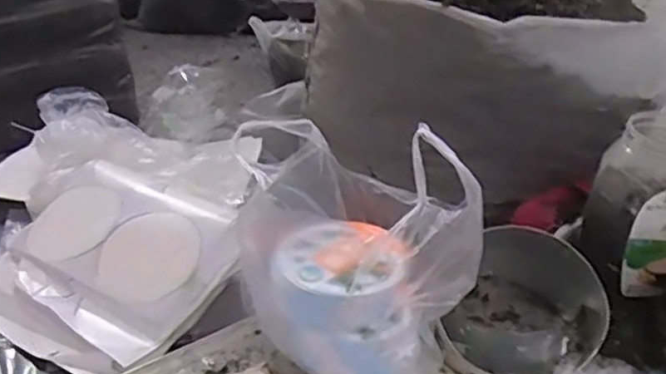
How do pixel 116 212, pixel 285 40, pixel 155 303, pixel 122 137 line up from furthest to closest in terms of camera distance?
pixel 285 40 > pixel 122 137 > pixel 116 212 > pixel 155 303

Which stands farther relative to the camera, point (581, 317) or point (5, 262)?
point (5, 262)

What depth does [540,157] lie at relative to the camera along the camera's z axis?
3.415 feet

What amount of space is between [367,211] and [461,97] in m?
0.408

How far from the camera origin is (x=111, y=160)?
1133mm

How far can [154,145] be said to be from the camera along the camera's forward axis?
127.4 centimetres

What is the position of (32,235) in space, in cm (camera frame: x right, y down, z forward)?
(-48.1, 7.7, 100.4)

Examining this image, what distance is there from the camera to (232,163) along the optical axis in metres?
1.235

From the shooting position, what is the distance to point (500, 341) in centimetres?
73.3

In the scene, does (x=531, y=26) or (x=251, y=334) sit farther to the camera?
(x=531, y=26)

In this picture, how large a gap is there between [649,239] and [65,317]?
78.3 cm

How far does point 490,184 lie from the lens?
1.092m

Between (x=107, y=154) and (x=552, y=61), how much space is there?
0.751 m

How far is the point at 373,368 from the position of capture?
62.0 centimetres

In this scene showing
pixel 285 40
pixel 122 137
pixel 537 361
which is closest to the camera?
pixel 537 361

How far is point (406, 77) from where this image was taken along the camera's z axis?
109.3 centimetres

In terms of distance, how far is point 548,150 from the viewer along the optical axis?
3.377ft

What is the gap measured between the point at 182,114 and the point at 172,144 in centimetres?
6.8

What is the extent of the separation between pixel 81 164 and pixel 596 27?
84.8 centimetres

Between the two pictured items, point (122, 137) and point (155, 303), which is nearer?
point (155, 303)

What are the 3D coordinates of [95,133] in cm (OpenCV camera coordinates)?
(-44.9, -10.1, 120.1)

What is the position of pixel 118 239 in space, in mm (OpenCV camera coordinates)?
(-325, 80, 961)

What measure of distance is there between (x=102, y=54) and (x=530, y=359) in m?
2.237
